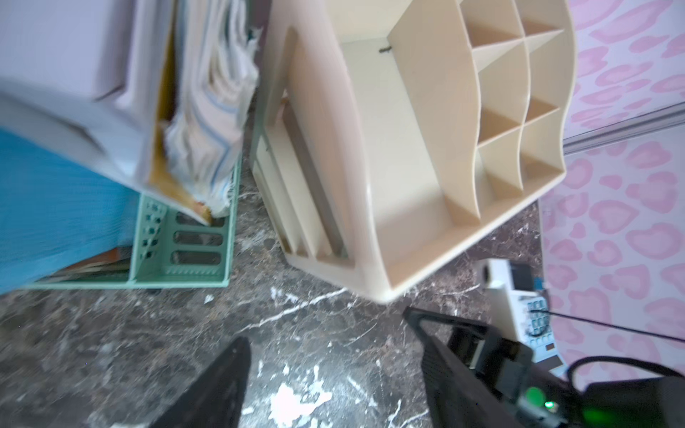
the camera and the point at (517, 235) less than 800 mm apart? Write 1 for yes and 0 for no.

1

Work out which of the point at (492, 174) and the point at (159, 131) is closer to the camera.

the point at (159, 131)

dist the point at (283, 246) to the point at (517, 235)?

565 mm

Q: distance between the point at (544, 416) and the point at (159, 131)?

348 mm

